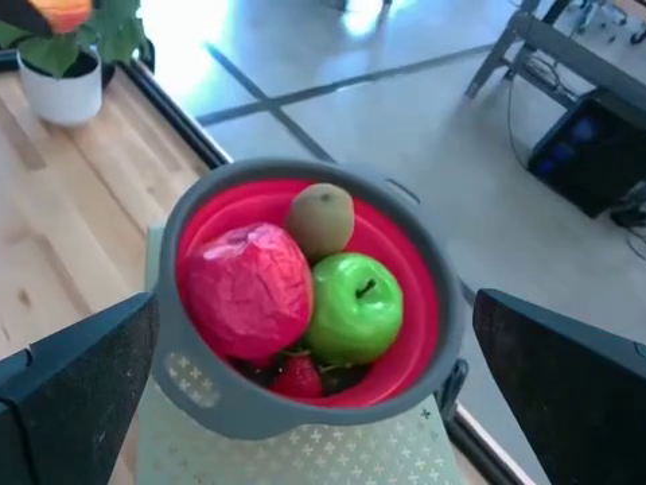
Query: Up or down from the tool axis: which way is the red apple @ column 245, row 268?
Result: down
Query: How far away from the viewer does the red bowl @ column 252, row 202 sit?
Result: 0.34 meters
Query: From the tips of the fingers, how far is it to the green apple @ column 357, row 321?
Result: 0.17 meters
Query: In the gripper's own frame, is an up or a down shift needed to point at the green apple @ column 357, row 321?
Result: down
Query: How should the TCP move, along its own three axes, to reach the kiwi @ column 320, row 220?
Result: 0.01 meters to the right, 0.04 meters down, 0.19 meters forward
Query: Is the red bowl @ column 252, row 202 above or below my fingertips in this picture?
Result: above
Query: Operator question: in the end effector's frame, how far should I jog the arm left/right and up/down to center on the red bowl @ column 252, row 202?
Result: 0.04 meters to the left, 0.04 meters down
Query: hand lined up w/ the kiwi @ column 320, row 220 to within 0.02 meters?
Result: no
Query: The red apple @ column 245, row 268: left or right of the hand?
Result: left
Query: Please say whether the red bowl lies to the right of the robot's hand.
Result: no
